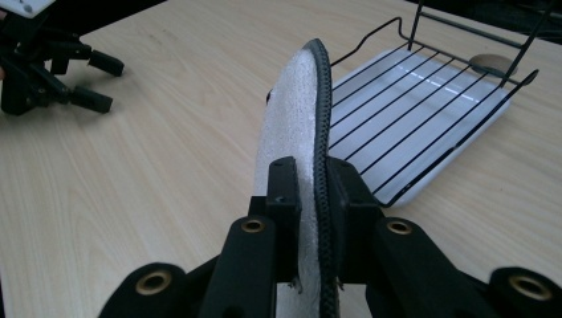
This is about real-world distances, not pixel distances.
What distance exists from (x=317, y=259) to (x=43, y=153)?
386mm

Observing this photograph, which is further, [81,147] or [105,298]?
[81,147]

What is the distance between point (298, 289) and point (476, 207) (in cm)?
20.9

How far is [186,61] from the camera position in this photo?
1.376 ft

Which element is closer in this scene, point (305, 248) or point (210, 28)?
point (305, 248)

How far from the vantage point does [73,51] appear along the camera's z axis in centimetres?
37.3

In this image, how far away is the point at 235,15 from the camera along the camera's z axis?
0.495 metres

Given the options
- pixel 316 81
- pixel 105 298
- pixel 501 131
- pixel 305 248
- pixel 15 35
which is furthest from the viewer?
pixel 15 35

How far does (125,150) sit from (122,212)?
8.3cm

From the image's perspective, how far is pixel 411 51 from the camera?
1.167ft

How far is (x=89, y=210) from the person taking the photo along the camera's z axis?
27.4 centimetres

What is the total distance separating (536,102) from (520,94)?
0.64 inches

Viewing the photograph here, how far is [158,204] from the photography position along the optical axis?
0.880ft

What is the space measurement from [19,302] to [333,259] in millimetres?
276

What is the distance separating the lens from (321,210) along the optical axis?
8.7cm

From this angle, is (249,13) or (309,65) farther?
(249,13)

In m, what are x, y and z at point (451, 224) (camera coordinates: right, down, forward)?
(0.133, 0.051, 0.222)

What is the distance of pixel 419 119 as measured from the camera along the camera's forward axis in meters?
0.287

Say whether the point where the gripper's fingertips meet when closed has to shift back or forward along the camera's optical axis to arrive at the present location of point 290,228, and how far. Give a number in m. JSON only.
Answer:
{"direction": "back", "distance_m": 0.036}

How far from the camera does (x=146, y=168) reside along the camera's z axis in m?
0.298

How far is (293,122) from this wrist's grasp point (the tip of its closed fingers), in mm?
32

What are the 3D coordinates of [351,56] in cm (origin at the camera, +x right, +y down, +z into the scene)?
(9.4, -13.6, 38.0)

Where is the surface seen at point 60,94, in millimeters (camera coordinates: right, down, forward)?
(-249, -73, 324)

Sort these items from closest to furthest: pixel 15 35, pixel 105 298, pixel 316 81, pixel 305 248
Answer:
pixel 305 248 < pixel 316 81 < pixel 105 298 < pixel 15 35

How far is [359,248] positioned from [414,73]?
0.980 feet

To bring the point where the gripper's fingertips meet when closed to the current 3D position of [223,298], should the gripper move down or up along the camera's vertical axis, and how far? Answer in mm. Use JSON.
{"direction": "down", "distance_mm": 17}

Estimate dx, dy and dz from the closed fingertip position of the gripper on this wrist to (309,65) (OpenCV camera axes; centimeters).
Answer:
(0.6, -5.4, 3.5)
